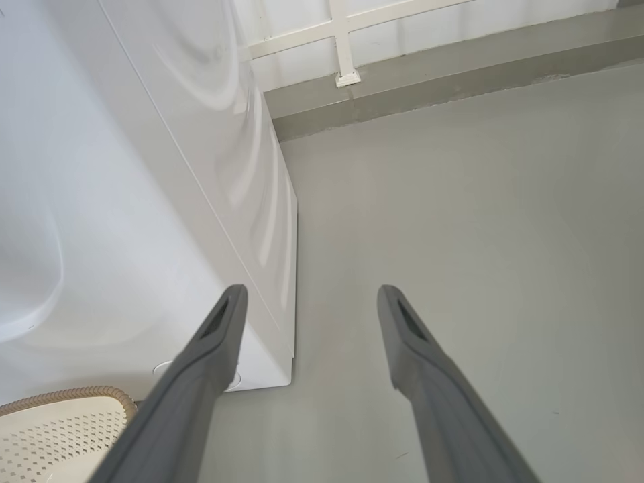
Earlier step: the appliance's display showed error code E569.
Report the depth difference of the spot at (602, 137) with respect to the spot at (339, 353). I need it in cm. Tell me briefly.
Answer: The spot at (602, 137) sits deeper in the scene than the spot at (339, 353), by 18.1cm.
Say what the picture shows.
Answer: The picture shows a gripper's two grey fingers over a grey floor, beside a white appliance and a partly visible basket, with a cream railing behind.
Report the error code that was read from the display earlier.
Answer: The error code read earlier was E569.
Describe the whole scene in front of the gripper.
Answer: A large white boxy appliance stands on a smooth grey floor at the left, with part of a perforated cream basket with a brown rim in the lower left corner. A cream metal railing runs along a raised grey ledge at the top. Two dark grey gripper fingers reach in from the bottom, with open floor between and beyond them.
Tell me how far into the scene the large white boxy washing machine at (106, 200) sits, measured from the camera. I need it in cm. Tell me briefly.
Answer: Along the camera's viewing axis, the large white boxy washing machine at (106, 200) is 20.9cm out.
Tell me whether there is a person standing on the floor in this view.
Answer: No, nobody is standing on the floor.
